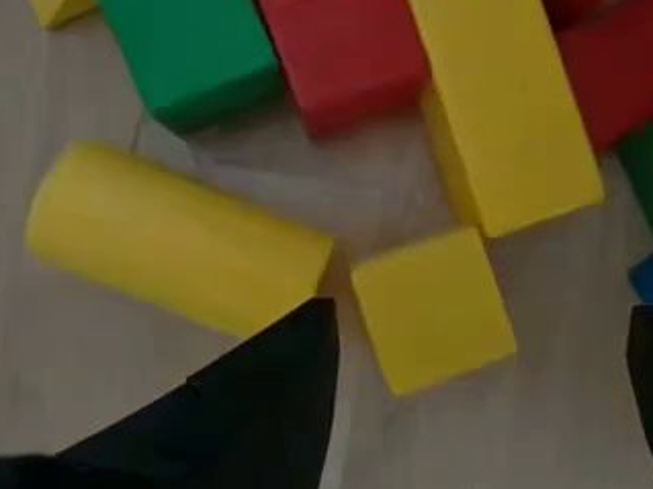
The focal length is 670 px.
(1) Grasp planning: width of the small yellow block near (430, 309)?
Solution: 1in.
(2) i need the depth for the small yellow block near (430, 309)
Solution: 6in.
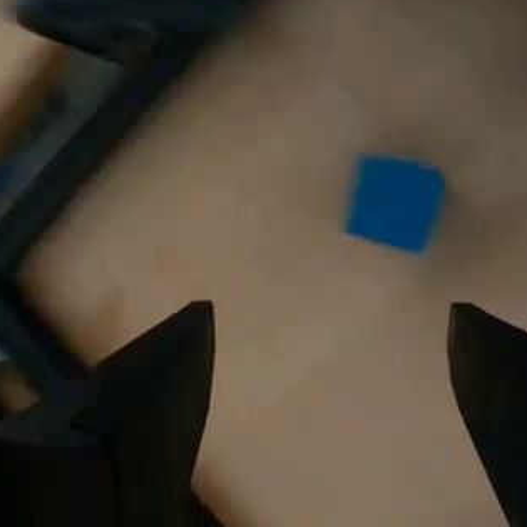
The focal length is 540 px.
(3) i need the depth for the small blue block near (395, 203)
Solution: 8in.
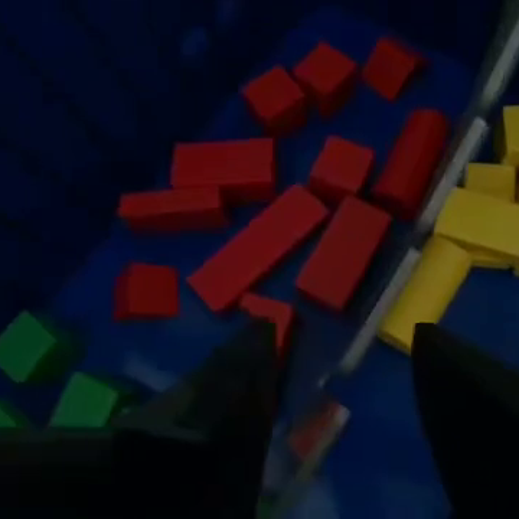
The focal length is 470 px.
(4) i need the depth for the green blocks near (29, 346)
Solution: 10in.
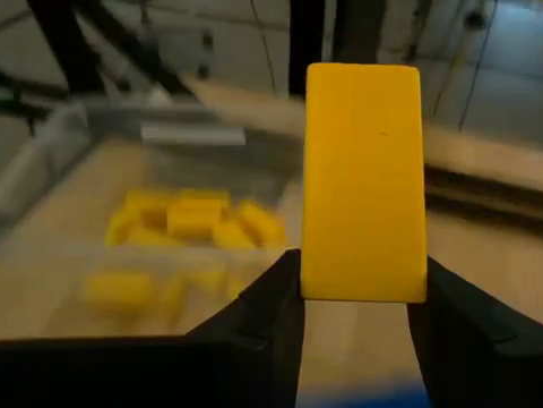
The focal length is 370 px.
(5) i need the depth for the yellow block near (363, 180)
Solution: 4in.
